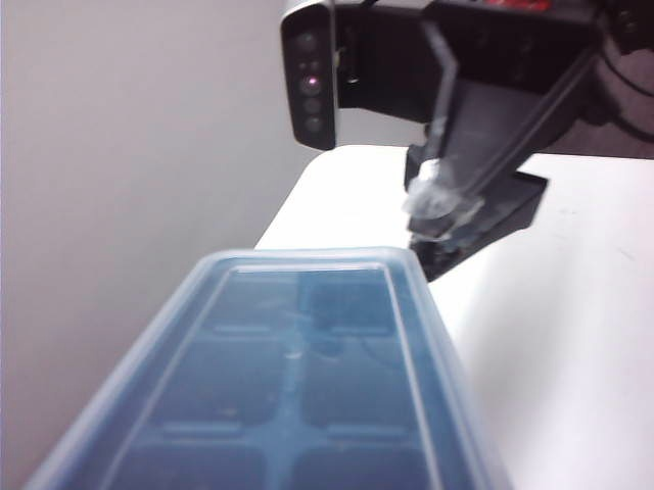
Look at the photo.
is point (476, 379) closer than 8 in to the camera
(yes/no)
no
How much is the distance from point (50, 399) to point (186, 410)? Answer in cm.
68.0 cm
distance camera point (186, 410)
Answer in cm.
11.3 cm
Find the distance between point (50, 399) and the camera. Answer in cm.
65.8 cm
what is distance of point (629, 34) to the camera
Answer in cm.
20.4 cm
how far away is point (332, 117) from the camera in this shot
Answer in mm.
222 mm
